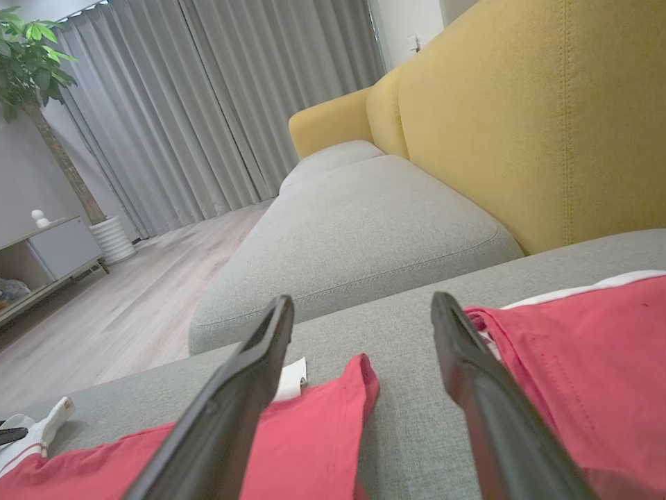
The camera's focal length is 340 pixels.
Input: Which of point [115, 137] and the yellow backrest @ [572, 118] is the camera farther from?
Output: point [115, 137]
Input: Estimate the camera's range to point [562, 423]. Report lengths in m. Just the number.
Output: 0.118
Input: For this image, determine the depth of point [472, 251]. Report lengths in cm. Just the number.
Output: 48.4
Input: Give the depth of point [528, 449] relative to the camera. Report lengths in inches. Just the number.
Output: 2.2
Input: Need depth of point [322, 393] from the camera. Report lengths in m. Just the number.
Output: 0.219
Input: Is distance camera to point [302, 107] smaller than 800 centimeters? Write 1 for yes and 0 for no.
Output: 1
